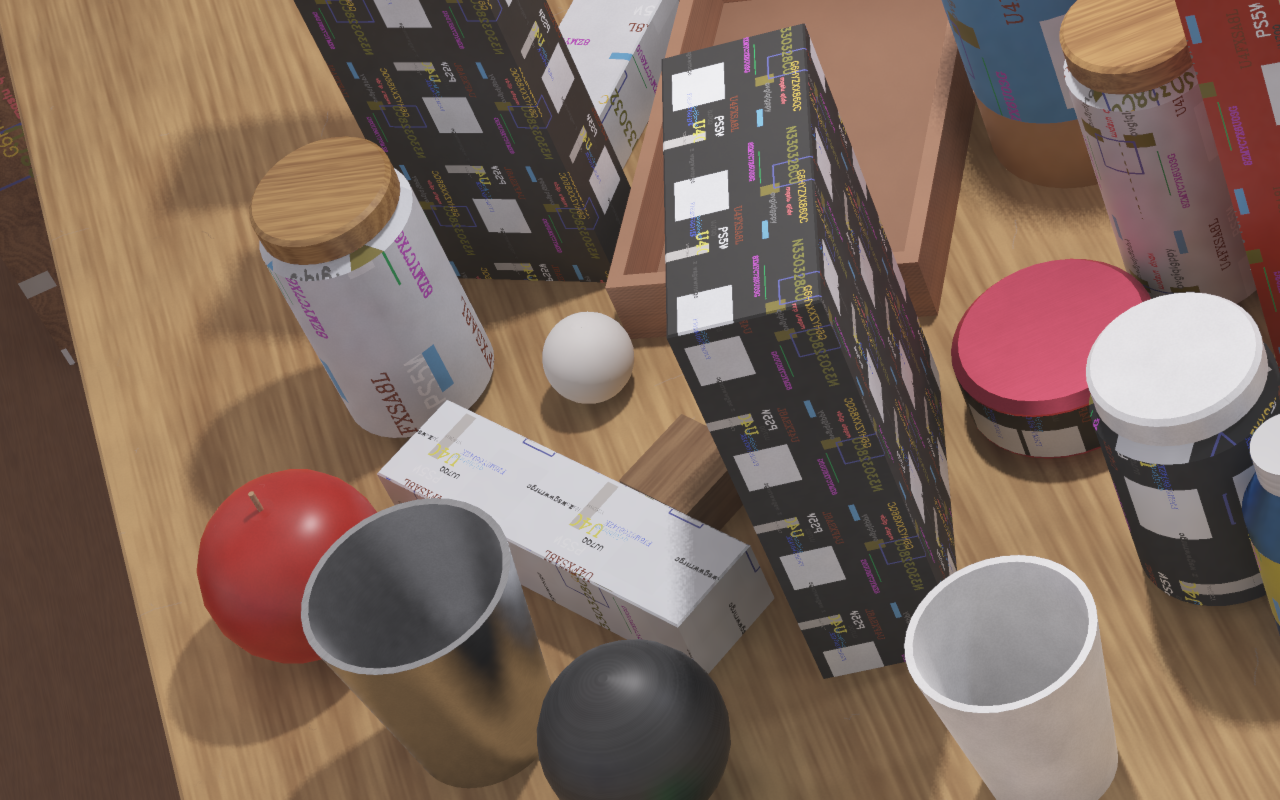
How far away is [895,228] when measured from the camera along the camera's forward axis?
5.093 ft

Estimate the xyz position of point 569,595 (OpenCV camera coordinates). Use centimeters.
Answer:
(-2.9, 8.0, 145.4)

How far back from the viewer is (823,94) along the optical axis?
1.355m

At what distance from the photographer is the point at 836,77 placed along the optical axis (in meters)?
1.631

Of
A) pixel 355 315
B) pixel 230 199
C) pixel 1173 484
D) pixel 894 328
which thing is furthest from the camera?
pixel 230 199

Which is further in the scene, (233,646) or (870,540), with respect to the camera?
(233,646)

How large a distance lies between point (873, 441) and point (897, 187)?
0.961 ft

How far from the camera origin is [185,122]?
176.7 cm

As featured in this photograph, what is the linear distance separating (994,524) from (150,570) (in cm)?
38.4

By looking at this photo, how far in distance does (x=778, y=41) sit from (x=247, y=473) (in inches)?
14.58

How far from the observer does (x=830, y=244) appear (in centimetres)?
129.2

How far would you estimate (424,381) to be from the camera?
1.536 m

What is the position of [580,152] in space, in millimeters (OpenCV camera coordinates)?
(-26, -108, 1550)

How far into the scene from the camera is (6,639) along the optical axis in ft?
8.604

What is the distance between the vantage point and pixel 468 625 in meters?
1.441

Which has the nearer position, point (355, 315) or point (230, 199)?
point (355, 315)

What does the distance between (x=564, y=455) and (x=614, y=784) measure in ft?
0.768
